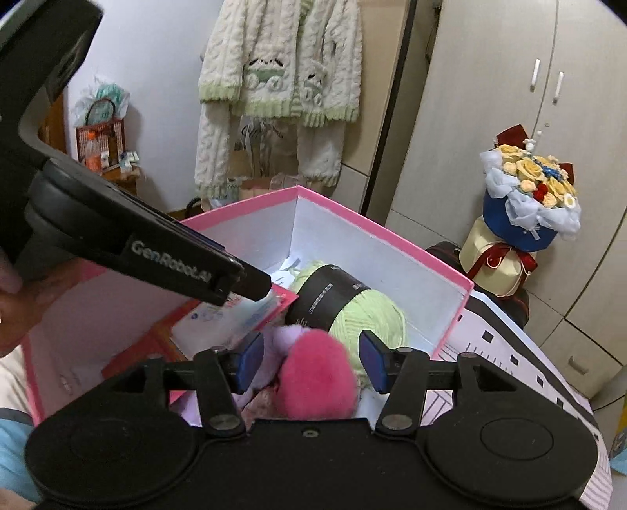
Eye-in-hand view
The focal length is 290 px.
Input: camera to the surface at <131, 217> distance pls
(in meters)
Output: Estimated at 0.072 m.
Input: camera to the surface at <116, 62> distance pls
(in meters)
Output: Estimated at 0.803 m.
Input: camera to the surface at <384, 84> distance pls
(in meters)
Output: Estimated at 0.881 m.
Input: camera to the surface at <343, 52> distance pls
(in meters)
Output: Estimated at 0.781 m.
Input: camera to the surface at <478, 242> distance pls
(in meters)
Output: Estimated at 0.614 m.
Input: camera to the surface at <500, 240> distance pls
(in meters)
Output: Estimated at 0.566 m.
